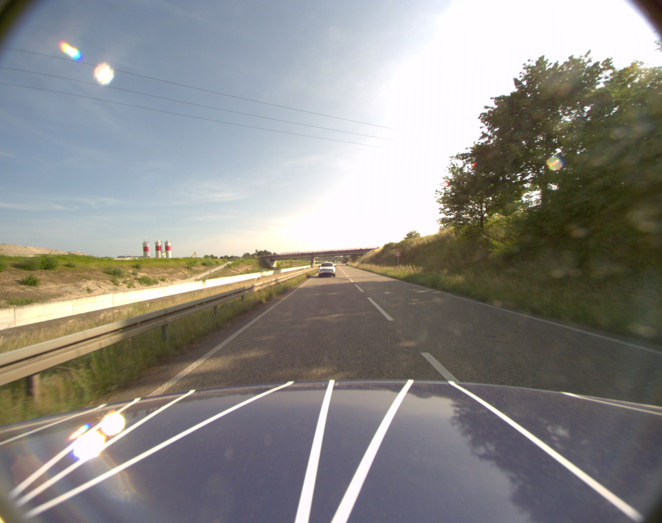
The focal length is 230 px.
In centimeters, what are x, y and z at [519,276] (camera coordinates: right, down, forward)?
(890, 60, 1107)

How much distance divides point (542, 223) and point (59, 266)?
214 ft

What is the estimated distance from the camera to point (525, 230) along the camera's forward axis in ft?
39.8

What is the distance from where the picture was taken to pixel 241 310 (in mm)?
7412

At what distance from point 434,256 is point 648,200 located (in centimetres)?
1663

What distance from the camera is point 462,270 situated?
54.8 ft

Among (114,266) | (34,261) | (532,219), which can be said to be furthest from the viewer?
(114,266)

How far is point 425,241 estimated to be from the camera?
1381 inches

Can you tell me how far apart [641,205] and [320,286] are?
14.3m

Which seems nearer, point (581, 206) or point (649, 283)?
point (649, 283)

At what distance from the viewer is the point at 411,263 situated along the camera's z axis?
28.5 meters

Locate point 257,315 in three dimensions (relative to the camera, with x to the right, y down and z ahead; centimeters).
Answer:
(-248, 169, 769)

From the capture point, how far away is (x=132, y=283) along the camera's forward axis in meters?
49.0

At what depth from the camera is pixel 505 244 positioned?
1565 centimetres

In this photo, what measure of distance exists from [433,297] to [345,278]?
1194cm

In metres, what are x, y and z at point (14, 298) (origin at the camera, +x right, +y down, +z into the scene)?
(-40.69, 4.42, 29.74)

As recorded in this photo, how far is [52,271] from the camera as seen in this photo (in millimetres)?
39484

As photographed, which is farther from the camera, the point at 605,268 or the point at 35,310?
the point at 35,310

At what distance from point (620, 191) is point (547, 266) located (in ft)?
11.8

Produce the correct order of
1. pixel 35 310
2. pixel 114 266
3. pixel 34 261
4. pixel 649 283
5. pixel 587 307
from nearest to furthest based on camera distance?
pixel 587 307, pixel 649 283, pixel 35 310, pixel 34 261, pixel 114 266

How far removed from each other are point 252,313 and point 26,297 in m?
44.5

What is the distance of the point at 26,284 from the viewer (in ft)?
110

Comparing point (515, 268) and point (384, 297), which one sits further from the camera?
point (515, 268)
